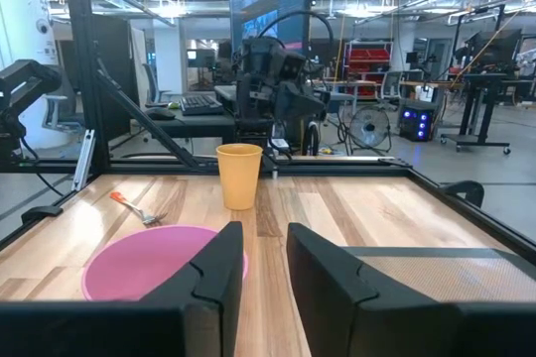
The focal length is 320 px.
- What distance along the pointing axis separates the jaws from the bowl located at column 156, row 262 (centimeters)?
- Approx. 21.4cm.
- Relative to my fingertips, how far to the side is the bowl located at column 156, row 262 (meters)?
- It comes to 0.100m left.
